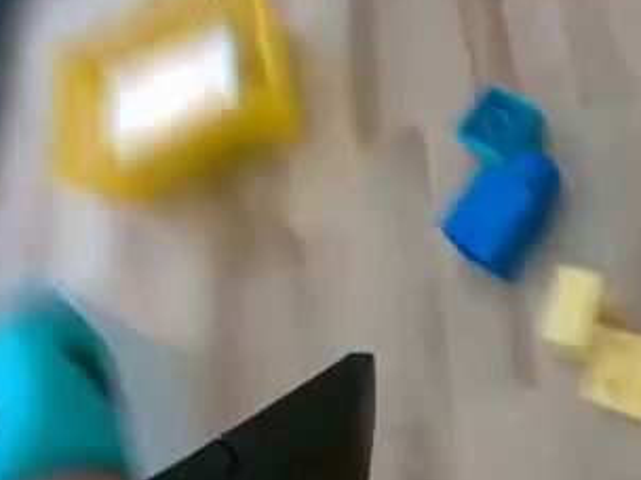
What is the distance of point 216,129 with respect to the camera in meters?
0.40

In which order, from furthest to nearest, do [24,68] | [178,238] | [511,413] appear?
1. [24,68]
2. [178,238]
3. [511,413]

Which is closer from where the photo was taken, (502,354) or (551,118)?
(502,354)

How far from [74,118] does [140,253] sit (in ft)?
0.31

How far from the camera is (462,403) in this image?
1.009 feet

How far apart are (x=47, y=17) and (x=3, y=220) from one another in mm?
191

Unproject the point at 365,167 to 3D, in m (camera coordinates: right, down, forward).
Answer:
(0.027, -0.041, 0.391)

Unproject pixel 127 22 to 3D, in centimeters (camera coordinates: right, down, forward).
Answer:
(-11.9, -13.8, 47.1)

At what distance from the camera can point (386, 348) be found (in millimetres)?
340

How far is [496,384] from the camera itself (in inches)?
11.90

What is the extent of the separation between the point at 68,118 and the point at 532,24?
29.1 centimetres

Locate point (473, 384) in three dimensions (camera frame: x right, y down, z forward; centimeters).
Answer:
(7.1, 6.7, 30.8)

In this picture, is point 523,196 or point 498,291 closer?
point 523,196

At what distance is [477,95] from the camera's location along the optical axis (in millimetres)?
370

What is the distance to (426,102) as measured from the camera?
0.39m

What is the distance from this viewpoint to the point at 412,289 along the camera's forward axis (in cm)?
34.5

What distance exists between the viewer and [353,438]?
9.1cm

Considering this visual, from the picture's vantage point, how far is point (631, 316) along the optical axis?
0.918 feet

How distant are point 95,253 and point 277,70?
183mm

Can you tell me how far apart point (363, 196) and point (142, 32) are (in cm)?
19.4

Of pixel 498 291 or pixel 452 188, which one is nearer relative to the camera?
pixel 498 291

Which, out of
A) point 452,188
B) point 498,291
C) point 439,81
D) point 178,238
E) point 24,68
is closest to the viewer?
point 498,291

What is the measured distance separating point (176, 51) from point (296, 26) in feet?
0.26
